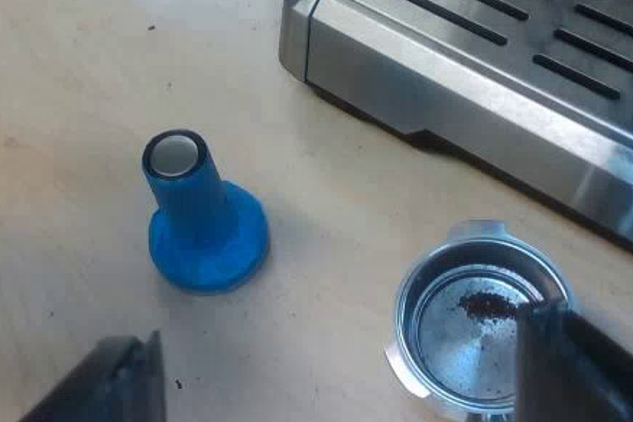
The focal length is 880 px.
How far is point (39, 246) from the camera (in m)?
0.391
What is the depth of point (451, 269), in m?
0.303
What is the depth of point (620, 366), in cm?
9.8
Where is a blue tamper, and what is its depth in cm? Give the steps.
Pixel: (200, 220)
Endpoints: (152, 214), (261, 204)
Apparent size = sqrt((261 - 152)^2 + (214 - 204)^2) = 109 px
Actual size ≈ 4.6 cm
Depth = focal length * actual size / apparent size = 880 * 4.6 / 109 = 37.1 cm
